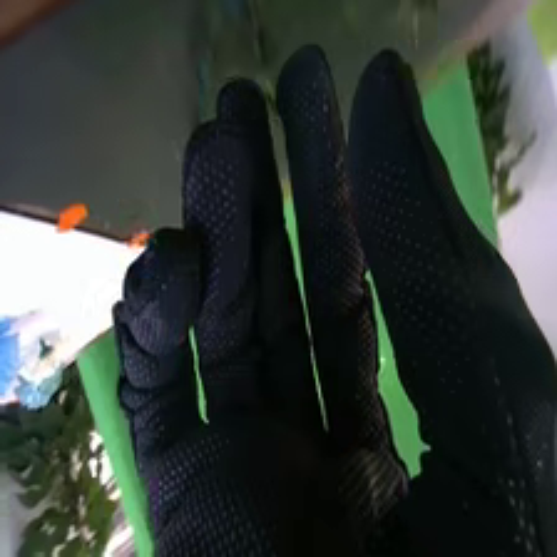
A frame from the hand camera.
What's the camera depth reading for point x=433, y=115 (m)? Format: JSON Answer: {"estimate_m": 1.29}
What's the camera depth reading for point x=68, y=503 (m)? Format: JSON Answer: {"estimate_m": 2.48}
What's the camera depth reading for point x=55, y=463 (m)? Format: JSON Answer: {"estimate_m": 2.42}
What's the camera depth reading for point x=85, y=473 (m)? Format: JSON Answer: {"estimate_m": 2.60}
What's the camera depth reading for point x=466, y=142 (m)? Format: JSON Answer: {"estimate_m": 1.28}
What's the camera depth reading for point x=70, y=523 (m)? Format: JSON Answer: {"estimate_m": 2.49}
